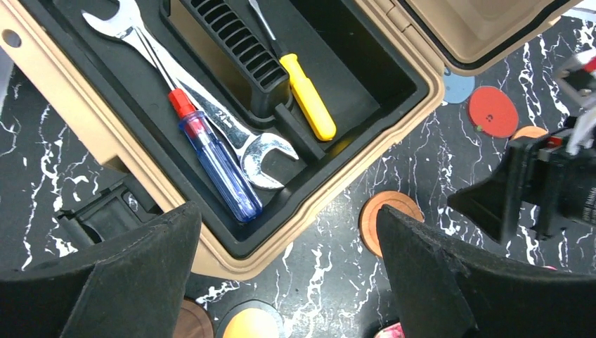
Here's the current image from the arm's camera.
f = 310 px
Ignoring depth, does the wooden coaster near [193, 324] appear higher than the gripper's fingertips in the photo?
No.

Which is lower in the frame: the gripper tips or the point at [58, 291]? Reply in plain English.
In the frame, the point at [58, 291] appears lower than the gripper tips.

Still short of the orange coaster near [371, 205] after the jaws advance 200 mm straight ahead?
No.

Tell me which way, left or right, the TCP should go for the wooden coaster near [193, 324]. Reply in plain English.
The wooden coaster near [193, 324] lies to the gripper's left.

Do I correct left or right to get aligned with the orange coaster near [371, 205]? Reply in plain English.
Compared with the jaws, the orange coaster near [371, 205] is off to the right.

